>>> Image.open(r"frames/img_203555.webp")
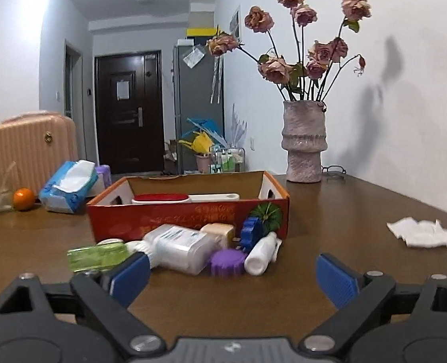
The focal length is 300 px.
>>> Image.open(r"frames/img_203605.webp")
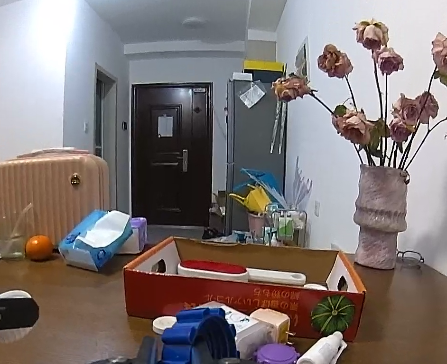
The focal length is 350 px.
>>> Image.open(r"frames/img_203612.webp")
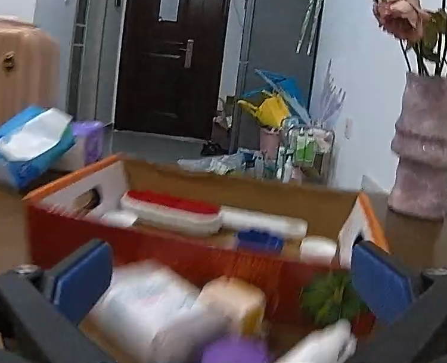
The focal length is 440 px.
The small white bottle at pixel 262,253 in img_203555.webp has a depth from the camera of 36.8 centimeters.
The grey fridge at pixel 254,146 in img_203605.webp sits 339.2 centimeters from the camera.
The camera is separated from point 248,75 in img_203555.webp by 220.7 centimeters.
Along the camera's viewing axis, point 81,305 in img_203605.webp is 49.0 centimeters out.
